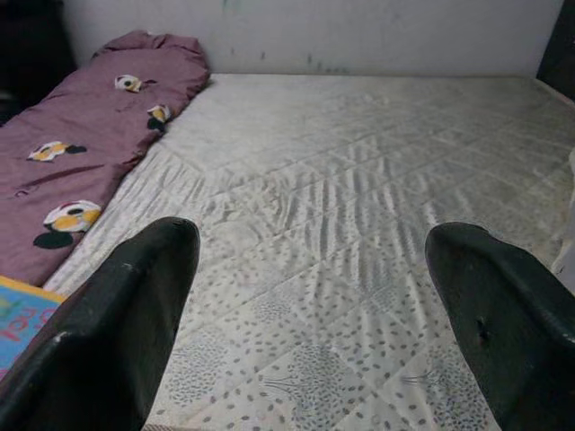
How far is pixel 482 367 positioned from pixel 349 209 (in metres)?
0.622

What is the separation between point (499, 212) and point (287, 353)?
491 mm

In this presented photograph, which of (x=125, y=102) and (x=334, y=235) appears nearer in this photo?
(x=334, y=235)

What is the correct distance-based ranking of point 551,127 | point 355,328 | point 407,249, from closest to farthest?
1. point 355,328
2. point 407,249
3. point 551,127

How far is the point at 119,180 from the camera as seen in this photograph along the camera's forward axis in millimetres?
781

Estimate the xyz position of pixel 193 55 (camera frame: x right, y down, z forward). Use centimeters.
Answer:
(-35.6, -58.6, 132.8)

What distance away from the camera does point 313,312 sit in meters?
0.502

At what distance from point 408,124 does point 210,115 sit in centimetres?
56.9

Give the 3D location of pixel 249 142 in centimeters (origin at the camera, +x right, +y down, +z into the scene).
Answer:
(-10.6, -18.7, 93.3)

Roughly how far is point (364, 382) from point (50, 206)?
2.084 feet

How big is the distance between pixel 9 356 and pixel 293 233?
1.383 feet

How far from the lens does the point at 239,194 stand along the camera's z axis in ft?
2.433

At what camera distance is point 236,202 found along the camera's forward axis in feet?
2.355

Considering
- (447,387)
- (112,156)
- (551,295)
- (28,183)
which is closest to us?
(551,295)

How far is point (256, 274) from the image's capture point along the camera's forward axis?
0.561m

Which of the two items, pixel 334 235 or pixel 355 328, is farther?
pixel 334 235

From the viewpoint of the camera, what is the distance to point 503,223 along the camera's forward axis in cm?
65.7

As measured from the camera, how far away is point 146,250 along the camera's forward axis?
2.94 inches

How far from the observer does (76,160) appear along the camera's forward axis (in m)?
0.829

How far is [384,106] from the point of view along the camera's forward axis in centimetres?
112.3

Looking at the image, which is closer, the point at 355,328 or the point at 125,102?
the point at 355,328

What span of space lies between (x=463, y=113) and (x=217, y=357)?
0.981m

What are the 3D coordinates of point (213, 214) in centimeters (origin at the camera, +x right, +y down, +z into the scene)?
(-14.6, -0.2, 68.9)
